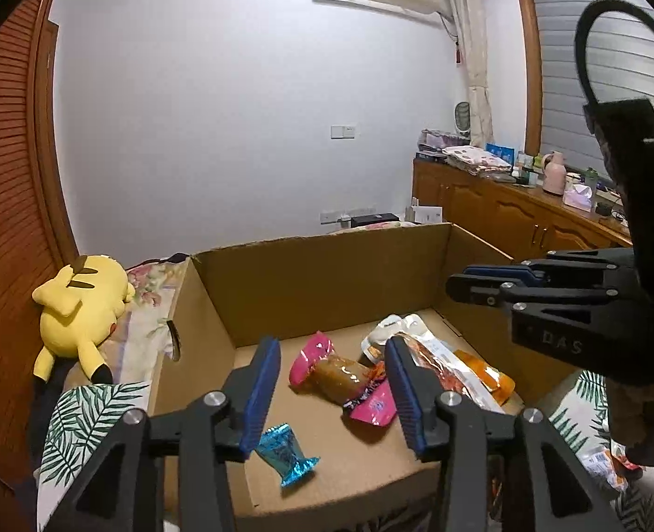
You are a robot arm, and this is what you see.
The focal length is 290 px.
Does the cardboard box at 317,282 fall at a range of less than 200 mm from the camera? Yes or no?
=> No
Can you tell how far the blue candy at 288,454 is from the camera? A rough figure will do.
=> 189 mm
From the viewpoint of this shot, is the orange packet at 487,377 under 150 mm away? Yes or no?
=> No
Estimate, in the real 3D scene, the distance from the orange packet at 487,377 to the pink-ended brown snack at 336,375. A rough figure will do.
=> 148 mm
In the actual world, the cardboard box at 317,282 is how far from the blue candy at 288,454? A rough figure will do.
=> 177 mm
